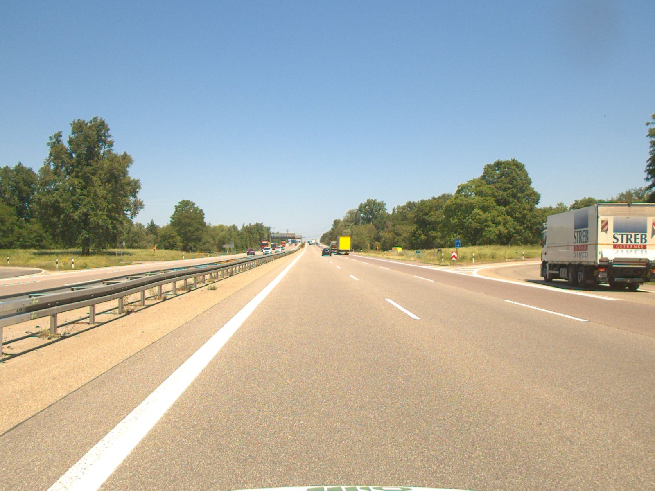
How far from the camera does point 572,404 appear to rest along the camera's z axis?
667 cm

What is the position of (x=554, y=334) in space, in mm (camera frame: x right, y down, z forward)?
(4245, 1595, 12409)

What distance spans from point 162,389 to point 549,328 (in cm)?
875

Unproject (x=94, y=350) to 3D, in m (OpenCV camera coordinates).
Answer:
(-3.43, 1.48, 9.72)

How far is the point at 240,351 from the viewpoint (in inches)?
390

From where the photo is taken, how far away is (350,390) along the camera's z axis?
23.7 ft

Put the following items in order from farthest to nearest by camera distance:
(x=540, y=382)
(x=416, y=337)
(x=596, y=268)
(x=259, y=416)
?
(x=596, y=268)
(x=416, y=337)
(x=540, y=382)
(x=259, y=416)

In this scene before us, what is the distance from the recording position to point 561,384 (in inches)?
306

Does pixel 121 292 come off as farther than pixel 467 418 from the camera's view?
Yes

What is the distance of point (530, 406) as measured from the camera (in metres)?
6.56

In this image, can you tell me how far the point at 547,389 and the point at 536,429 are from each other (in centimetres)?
184

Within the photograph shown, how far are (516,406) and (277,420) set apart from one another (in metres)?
2.40

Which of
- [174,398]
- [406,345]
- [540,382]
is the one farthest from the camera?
[406,345]

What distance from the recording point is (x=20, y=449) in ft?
16.5

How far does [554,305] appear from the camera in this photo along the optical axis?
19.0m

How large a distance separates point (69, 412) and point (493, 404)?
4146mm

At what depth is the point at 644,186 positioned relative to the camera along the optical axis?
6211cm

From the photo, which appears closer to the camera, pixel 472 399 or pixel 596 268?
pixel 472 399

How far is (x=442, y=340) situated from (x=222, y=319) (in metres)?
5.10

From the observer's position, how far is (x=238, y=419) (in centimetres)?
597

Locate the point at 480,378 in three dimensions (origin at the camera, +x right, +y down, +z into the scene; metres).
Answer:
(1.86, 1.54, 8.06)

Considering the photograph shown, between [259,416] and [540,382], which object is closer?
[259,416]

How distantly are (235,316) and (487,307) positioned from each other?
740cm
